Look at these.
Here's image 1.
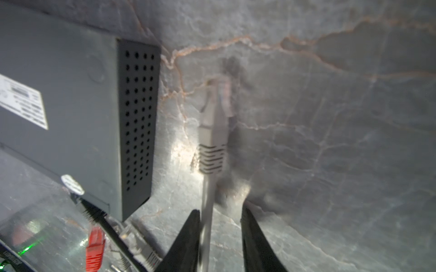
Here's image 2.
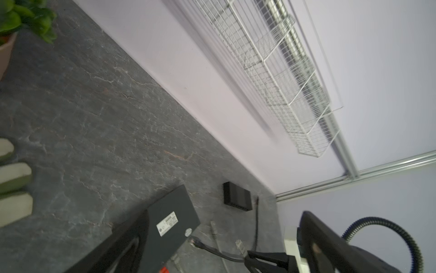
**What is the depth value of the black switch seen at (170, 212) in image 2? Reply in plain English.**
32.8 centimeters.

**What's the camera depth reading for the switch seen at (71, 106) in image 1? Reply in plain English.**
Somewhere near 7.7 centimeters.

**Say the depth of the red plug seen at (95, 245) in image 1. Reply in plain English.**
Looks like 14.4 centimeters.

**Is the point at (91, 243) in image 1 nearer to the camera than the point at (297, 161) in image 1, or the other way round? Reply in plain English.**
I'd say the point at (297, 161) in image 1.

